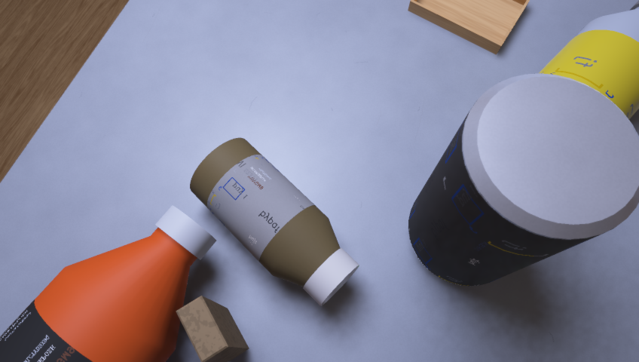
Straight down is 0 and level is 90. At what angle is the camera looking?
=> 21 degrees
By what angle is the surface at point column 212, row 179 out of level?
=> 29 degrees
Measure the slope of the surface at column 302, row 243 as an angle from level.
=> 25 degrees
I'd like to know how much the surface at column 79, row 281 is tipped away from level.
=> 37 degrees
